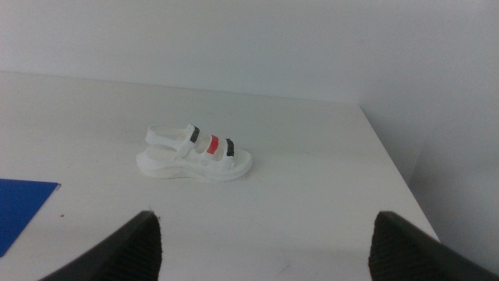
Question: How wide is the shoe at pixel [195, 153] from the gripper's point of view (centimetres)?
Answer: 6.1 cm

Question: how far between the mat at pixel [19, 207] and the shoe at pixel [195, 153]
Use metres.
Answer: 0.182 m

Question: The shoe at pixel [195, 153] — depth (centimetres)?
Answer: 41.2 cm

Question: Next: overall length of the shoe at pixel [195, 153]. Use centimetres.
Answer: 13.0 cm

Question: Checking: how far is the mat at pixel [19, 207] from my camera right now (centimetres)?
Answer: 34.6 cm

